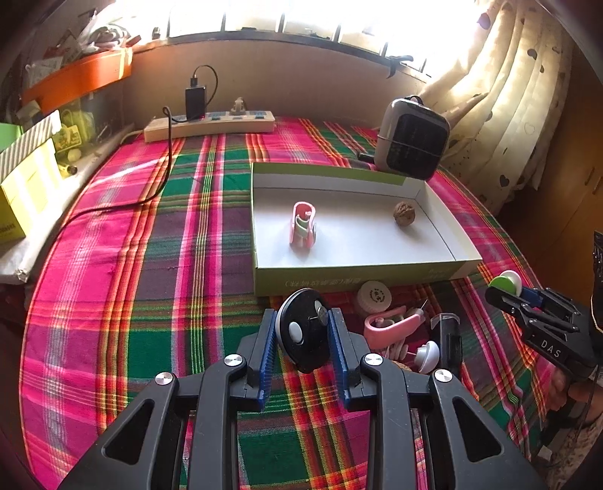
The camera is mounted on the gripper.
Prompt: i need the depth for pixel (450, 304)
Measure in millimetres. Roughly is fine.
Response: 199

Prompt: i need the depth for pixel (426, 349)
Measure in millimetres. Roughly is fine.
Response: 145

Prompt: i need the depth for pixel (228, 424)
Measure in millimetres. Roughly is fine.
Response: 48

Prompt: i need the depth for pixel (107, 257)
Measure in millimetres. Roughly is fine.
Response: 164

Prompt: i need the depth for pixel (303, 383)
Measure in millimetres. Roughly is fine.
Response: 137

